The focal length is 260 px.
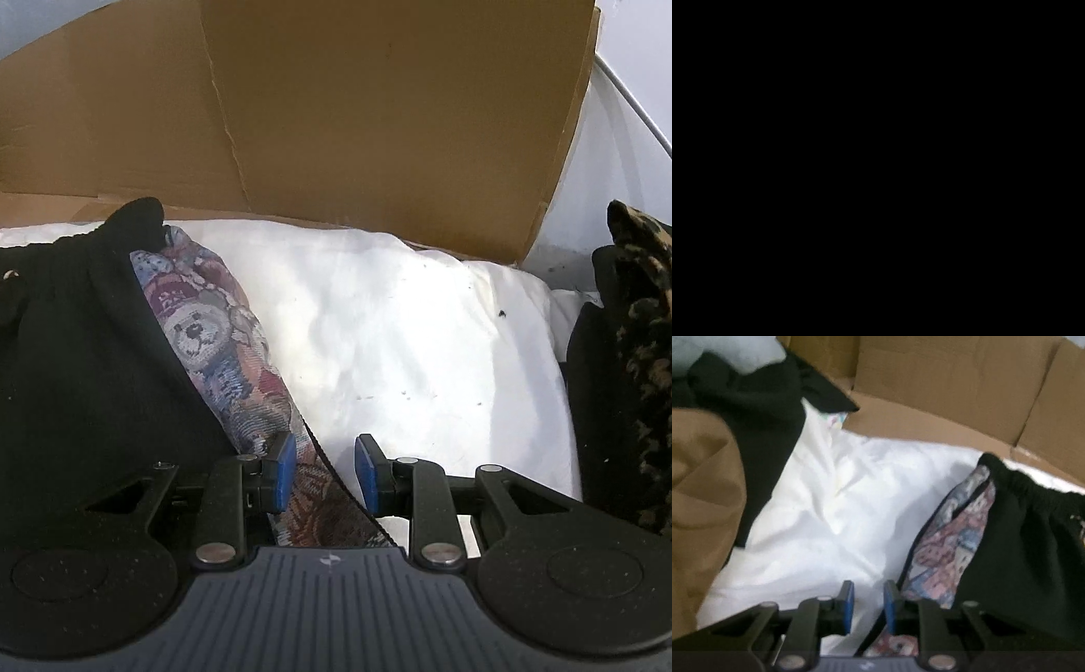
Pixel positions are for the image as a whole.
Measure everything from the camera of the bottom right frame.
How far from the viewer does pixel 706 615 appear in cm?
12.4

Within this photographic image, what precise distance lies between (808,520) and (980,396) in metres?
0.33

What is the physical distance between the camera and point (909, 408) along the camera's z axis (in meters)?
0.40

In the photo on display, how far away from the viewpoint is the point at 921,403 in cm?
39.2

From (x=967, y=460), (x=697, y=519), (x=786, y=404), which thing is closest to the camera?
(x=697, y=519)

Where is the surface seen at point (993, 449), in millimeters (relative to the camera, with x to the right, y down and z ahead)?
(182, -89, 365)

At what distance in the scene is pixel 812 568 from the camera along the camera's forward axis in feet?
0.54

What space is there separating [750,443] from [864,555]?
0.12 meters

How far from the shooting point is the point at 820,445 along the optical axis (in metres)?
0.22

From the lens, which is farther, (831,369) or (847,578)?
(831,369)

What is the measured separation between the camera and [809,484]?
0.674 ft

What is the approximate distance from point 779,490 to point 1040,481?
321 mm

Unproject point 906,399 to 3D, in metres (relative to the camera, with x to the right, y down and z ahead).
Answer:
(0.048, -0.175, 0.396)

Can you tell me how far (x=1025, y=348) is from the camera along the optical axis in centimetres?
26.8

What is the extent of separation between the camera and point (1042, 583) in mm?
181

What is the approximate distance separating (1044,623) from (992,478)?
0.15 meters

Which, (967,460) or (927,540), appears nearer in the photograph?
(927,540)
